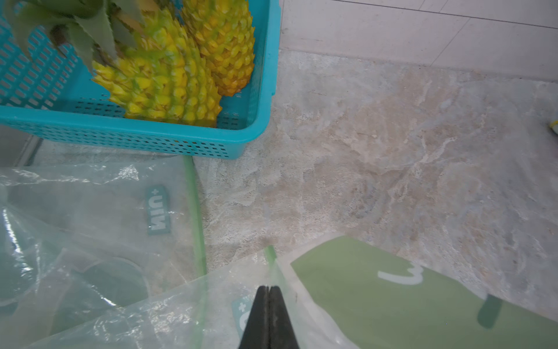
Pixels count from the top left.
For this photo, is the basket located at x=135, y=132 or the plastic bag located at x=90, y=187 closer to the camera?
The basket.
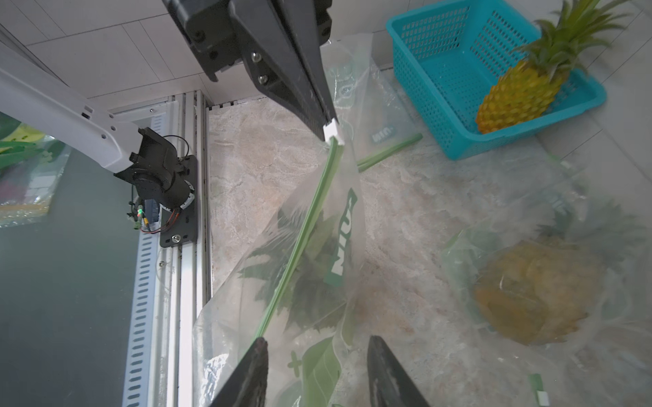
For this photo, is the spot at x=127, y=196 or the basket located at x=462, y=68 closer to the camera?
The spot at x=127, y=196.
